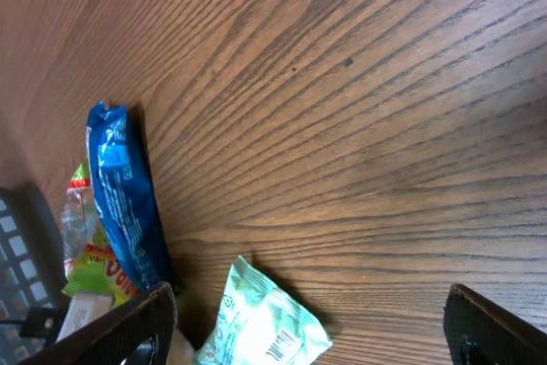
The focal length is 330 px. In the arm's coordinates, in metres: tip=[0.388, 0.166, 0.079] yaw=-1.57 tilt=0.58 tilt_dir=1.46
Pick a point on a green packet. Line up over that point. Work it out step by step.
Green packet: at (268, 333)
Where the gripper would land: (405, 197)
Error right in the image ≈ -0.070 m
Error up in the image ≈ -0.105 m
Image right, in the arm's axes = (cos(yaw), sin(yaw)) = (cos(-1.57), sin(-1.57)) = (0.001, -1.000)
Image up, in the arm's axes = (-sin(yaw), cos(yaw)) = (1.000, 0.001)
Move = error right · image right + error up · image up = -0.070 · (0.001, -1.000) + (-0.105) · (1.000, 0.001) = (-0.105, 0.070) m
New position = tip + move = (0.388, 0.166) + (-0.105, 0.070) = (0.283, 0.236) m
Distance to move = √((-0.105)² + 0.070²) = 0.126 m
Lined up before the move (within 0.02 m)? 0.126 ≥ 0.02, so no
